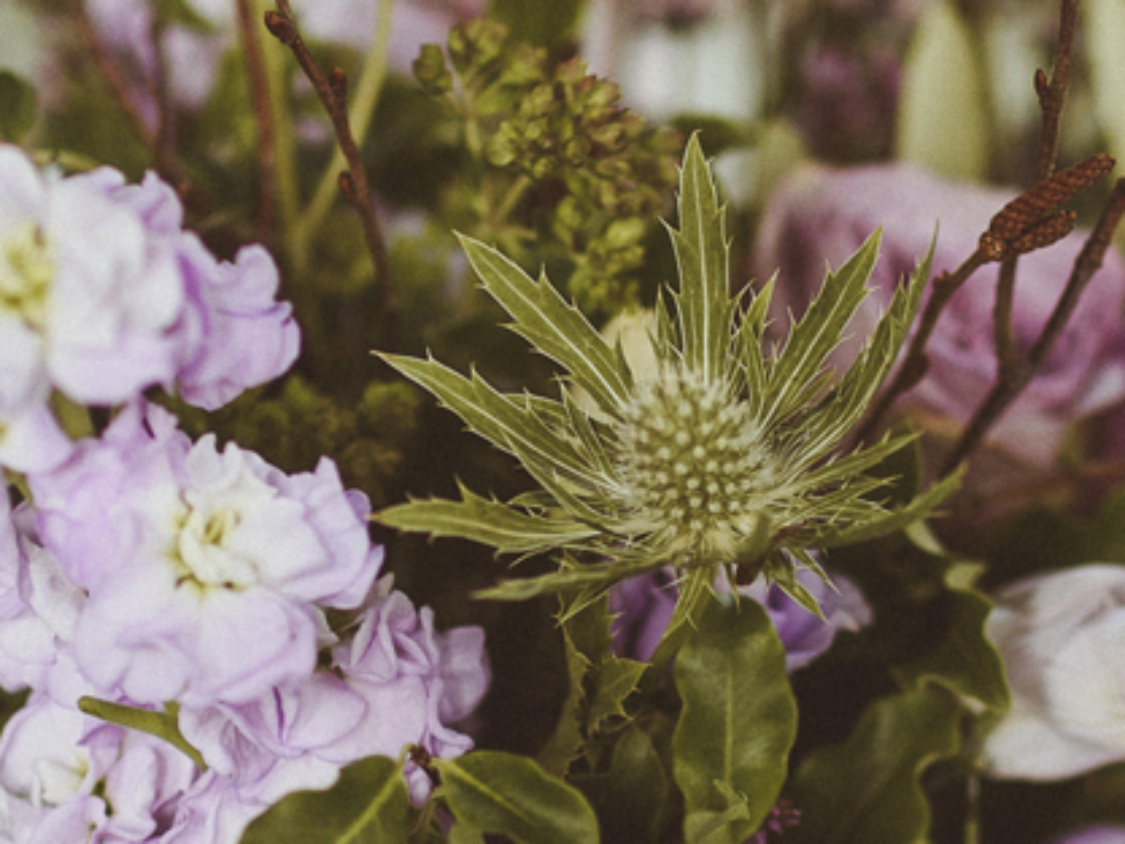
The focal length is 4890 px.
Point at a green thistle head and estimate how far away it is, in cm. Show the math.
Position in the image: (678, 419)
Endpoints: (379, 510), (883, 384)
Size in the image = √((883 − 379)² + (510 − 384)²) = 520 px
Actual size ≈ 5.5 cm
Distance from the camera = focal length × actual size / size in the image = 4890 × 5.5 / 520 = 51.7 cm
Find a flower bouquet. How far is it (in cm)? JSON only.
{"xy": [495, 699], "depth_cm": 56.9}
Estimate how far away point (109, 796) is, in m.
0.52
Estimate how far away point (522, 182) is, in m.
0.54
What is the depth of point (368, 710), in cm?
52.3
